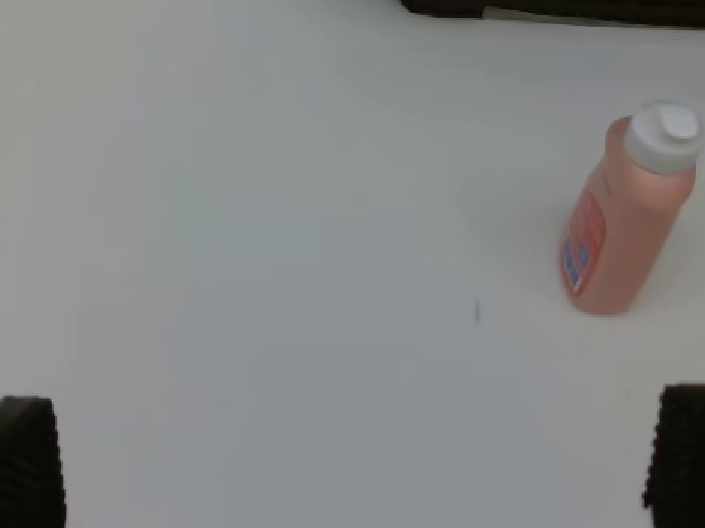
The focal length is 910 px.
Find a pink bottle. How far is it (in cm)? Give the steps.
Location: (626, 225)
Opposite edges: (584, 186), (672, 225)
Apparent span = √((672 - 584)² + (225 - 186)²) = 96 px
Real span ≈ 3.8 cm
Distance = focal length × real span / apparent span = 910 × 3.8 / 96 = 36.0 cm
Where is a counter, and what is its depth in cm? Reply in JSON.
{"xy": [218, 132], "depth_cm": 47.7}
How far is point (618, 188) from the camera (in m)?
0.348
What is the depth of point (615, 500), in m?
0.361
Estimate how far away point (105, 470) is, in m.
0.365
